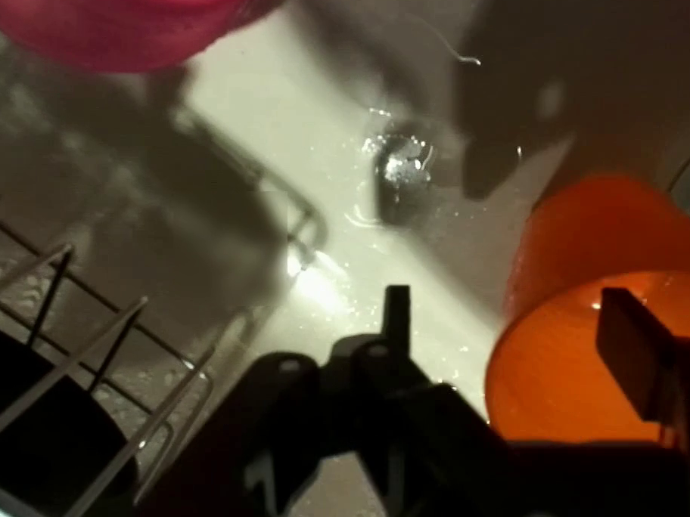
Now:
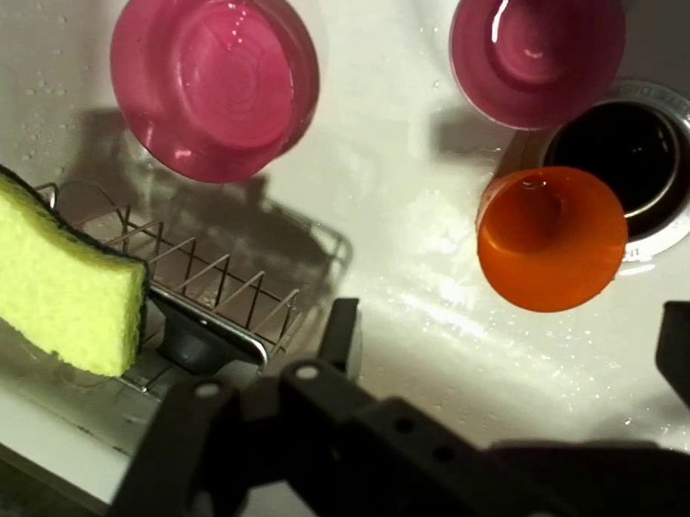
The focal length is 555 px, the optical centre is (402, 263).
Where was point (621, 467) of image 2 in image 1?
on the gripper
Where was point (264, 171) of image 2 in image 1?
[192, 60]
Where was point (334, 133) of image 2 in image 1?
[345, 19]
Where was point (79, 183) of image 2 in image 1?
out of view
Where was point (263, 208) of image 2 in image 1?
[177, 123]
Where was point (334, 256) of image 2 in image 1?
[291, 238]
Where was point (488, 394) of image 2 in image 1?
hidden
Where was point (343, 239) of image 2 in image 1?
[313, 214]
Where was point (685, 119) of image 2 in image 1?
out of view
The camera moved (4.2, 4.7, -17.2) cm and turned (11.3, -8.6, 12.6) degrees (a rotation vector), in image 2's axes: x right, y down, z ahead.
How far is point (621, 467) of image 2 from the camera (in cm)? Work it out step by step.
Same point in image 1: it moves with the camera, so can't triangulate
Depth by eye ≈ 9.1 cm
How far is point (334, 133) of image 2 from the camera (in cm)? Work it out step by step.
Same point in image 1: (345, 19)
Lens distortion: small
With the camera's turn undone = (345, 19) rotated by (-11.3, 8.6, -12.6) degrees = (392, 150)
Shift in x = 392 - 334 = 58 px
Pixels from centre = 392 - 402 = -10 px
Depth = (focal length · move right - pixels from centre · move ahead) / shift = (555 · 4.2 - (-10) · (-17.2)) / 58 = (2331 - 172) / 58 = 2159 / 58 = 37.2 cm
